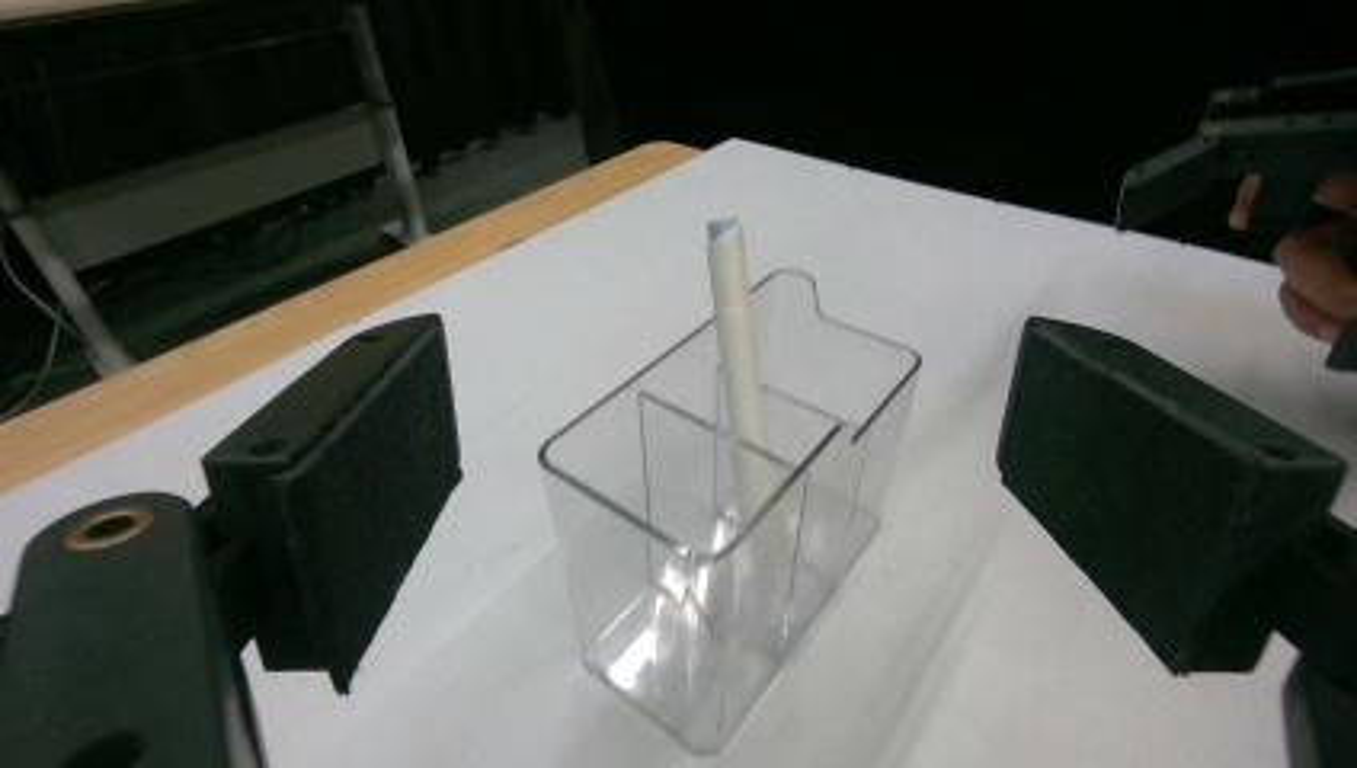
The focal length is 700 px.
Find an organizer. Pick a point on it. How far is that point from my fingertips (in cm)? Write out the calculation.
Where the fingertips would meet: pixel (709, 354), depth ~ 10.8 cm
Organizer: pixel (705, 577), depth ~ 16.4 cm
Forward = object depth - fingertip depth = 16.4 - 10.8 = 5.6 cm
Right of the fingertips ~ 0.2 cm
Down from the fingertips ~ 5.0 cm
Straight-line distance = sqrt(forward**2 + right**2 + down**2) = sqrt(5.6**2 + 0.2**2 + 5.0**2) = 7.5 cm
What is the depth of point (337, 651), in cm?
7.3
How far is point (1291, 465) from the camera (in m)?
0.064
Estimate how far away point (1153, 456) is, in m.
0.076
